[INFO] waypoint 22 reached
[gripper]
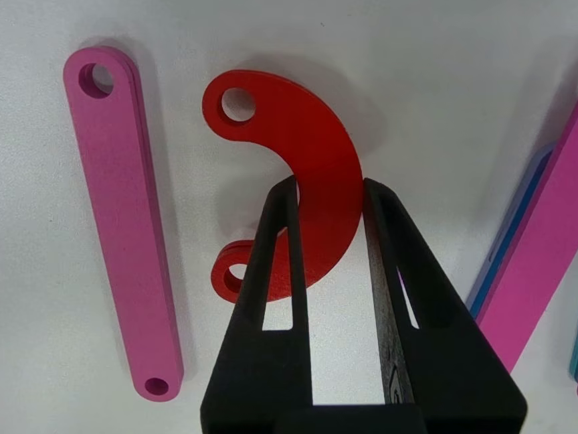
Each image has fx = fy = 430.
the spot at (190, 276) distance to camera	0.150 metres.
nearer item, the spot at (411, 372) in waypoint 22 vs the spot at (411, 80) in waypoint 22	The spot at (411, 372) in waypoint 22.
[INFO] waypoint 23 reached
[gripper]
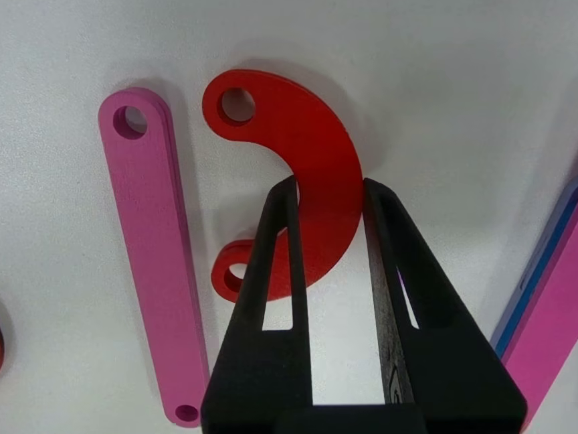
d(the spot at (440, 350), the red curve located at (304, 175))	0.059 metres.
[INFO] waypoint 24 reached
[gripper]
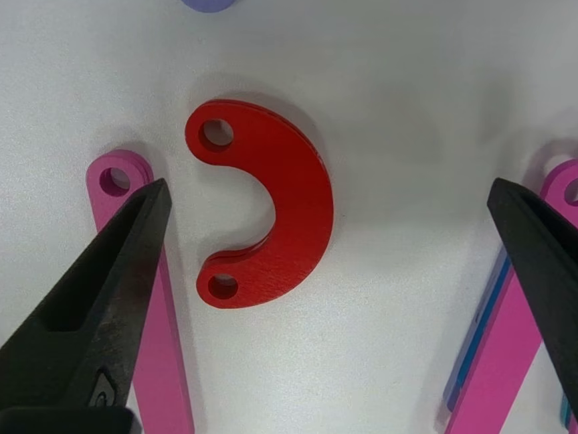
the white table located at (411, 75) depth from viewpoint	0.124 metres.
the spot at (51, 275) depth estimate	0.150 metres.
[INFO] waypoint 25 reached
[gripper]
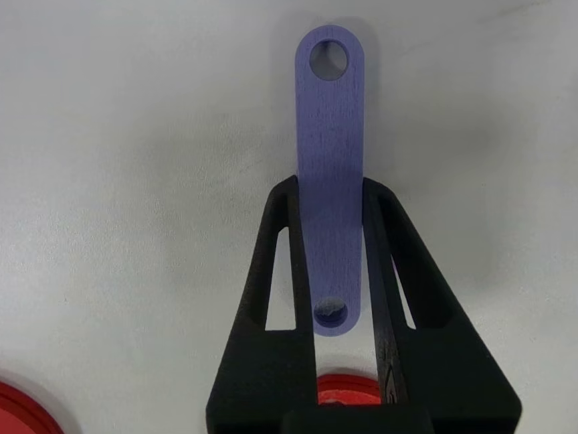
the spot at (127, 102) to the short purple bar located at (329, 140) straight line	0.058 metres.
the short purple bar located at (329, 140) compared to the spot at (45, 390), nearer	The short purple bar located at (329, 140).
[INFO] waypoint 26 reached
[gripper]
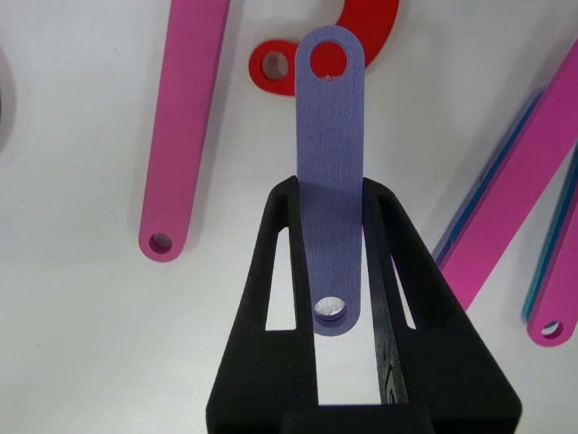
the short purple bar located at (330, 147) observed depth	0.116 metres.
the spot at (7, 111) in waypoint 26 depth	0.159 metres.
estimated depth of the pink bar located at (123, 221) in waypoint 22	0.134 metres.
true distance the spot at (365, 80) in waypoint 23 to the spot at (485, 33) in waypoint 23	0.033 metres.
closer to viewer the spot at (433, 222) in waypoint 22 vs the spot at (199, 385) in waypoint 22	The spot at (433, 222) in waypoint 22.
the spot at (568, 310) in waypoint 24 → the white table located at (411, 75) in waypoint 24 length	0.075 metres.
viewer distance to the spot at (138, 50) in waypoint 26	0.153 metres.
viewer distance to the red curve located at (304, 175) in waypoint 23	0.117 metres.
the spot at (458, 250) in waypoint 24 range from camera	0.147 metres.
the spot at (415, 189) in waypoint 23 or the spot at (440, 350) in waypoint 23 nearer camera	The spot at (440, 350) in waypoint 23.
